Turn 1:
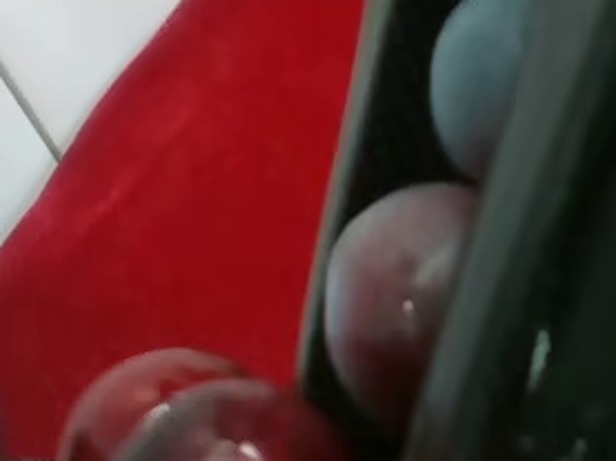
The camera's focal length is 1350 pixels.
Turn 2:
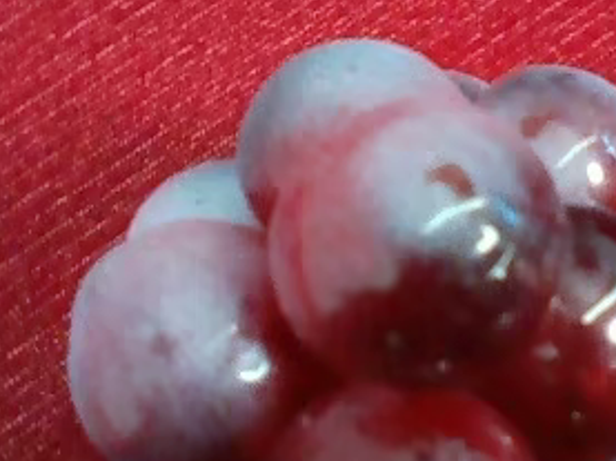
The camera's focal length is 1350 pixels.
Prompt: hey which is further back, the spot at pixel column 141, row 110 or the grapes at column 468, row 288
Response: the spot at pixel column 141, row 110

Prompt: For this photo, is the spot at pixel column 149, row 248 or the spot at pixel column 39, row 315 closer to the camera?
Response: the spot at pixel column 149, row 248

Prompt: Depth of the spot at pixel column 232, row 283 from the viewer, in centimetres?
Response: around 9.3 cm

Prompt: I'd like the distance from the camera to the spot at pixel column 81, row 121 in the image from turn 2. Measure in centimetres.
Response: around 17.0 cm

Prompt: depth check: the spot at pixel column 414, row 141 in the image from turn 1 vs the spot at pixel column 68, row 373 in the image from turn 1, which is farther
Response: the spot at pixel column 68, row 373 in the image from turn 1

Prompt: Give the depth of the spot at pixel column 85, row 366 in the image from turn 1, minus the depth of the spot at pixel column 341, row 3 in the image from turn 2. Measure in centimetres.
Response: 30.0 cm

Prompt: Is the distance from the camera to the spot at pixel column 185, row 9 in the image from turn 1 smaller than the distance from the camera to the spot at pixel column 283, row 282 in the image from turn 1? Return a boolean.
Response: false

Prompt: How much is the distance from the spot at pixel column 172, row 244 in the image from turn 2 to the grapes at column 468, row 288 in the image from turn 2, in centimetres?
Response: around 2.3 cm

